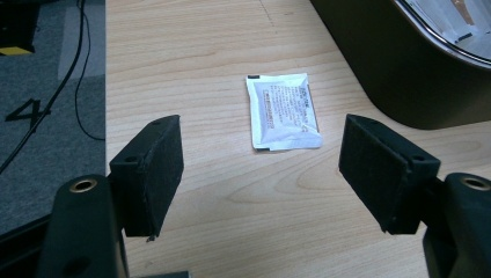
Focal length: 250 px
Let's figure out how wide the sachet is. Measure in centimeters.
about 4.7 cm
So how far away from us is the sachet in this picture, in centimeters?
about 18.8 cm
